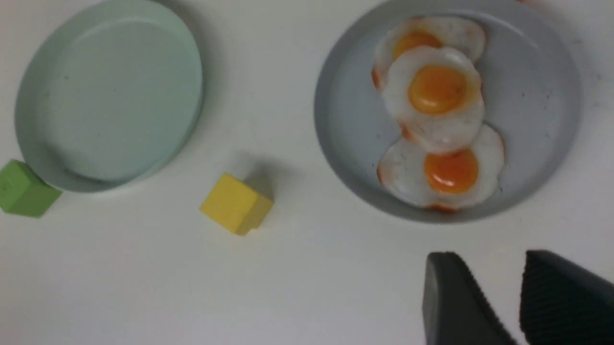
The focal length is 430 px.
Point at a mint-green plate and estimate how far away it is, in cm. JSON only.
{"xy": [109, 97], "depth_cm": 40.4}
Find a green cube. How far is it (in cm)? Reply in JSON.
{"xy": [29, 195], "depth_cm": 36.8}
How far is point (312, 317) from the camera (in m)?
0.319
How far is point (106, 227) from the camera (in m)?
0.377
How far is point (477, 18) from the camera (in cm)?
33.5
